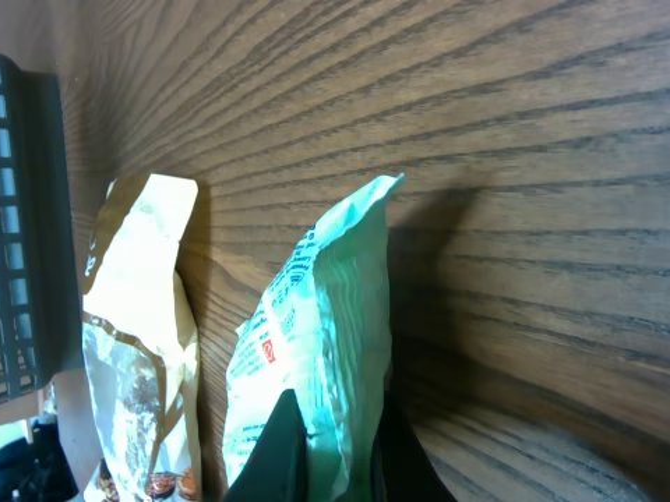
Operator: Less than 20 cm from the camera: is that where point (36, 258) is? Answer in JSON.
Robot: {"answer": false}
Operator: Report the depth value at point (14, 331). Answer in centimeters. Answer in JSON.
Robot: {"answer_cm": 47.4}
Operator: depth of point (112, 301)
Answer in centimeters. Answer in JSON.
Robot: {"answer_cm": 22.2}
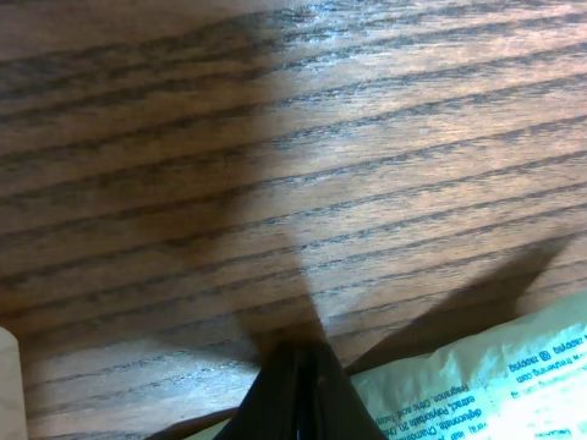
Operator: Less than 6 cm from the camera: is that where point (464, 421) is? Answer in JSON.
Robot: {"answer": false}
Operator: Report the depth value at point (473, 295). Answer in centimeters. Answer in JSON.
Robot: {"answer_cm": 10.0}
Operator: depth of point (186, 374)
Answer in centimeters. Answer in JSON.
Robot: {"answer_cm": 9.2}
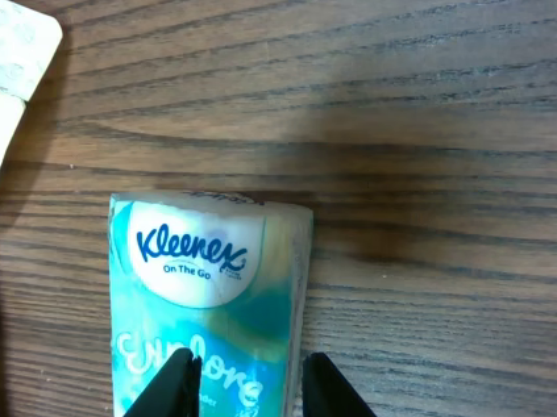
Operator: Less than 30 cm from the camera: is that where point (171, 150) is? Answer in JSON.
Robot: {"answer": true}
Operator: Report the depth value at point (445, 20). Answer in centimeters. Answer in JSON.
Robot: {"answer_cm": 10.9}
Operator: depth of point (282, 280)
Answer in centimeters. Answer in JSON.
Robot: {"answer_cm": 10.1}
